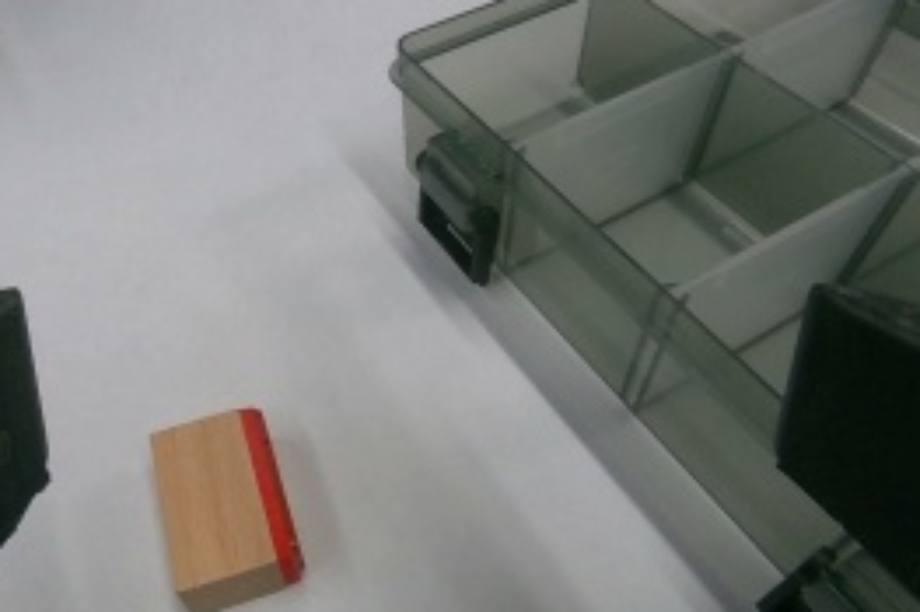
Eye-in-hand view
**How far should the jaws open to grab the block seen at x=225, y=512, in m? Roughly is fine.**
About 0.02 m, judging by the image.

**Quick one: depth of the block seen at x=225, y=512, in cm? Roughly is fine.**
I'd estimate 15 cm.

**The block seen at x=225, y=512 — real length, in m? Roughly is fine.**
I'd put the block seen at x=225, y=512 at 0.04 m.

